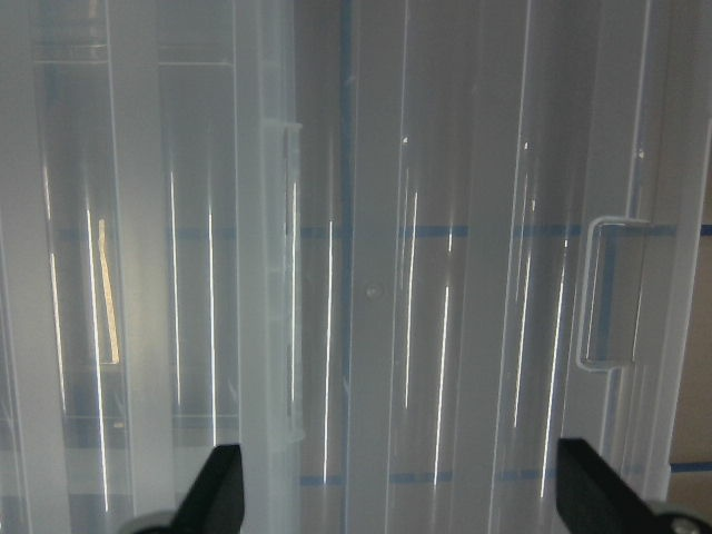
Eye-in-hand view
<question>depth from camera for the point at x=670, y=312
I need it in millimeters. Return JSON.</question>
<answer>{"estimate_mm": 486}</answer>
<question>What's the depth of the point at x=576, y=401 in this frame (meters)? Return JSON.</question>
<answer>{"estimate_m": 0.498}</answer>
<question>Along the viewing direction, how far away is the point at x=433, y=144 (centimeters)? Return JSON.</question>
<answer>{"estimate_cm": 44.6}</answer>
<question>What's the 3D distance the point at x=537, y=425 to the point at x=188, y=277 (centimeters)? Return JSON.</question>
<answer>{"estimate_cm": 35.5}</answer>
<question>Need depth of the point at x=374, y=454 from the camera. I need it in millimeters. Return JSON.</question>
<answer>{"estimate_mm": 496}</answer>
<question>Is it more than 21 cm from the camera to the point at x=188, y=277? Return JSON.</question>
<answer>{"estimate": true}</answer>
